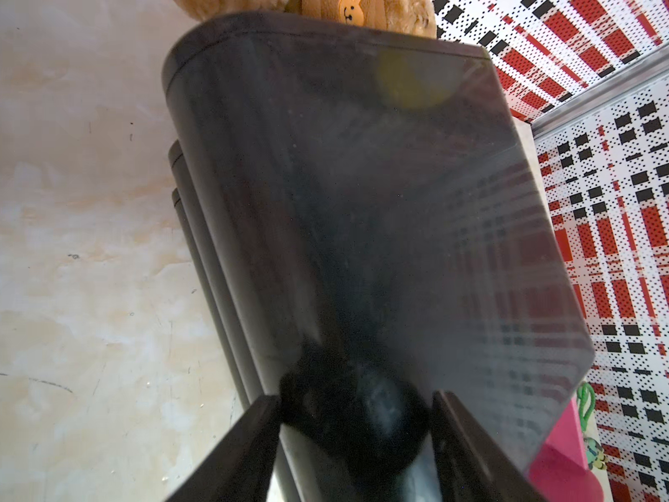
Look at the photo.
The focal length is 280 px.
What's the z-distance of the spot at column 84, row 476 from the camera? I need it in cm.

about 18.9 cm

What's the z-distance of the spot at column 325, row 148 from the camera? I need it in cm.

about 10.5 cm

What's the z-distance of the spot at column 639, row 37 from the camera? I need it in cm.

about 41.3 cm

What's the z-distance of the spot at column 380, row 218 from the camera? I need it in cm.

about 10.9 cm

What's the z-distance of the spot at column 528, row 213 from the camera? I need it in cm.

about 16.8 cm

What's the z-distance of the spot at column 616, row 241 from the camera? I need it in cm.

about 51.2 cm

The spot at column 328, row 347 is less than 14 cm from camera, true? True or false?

true

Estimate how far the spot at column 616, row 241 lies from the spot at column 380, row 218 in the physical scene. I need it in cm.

about 66.8 cm

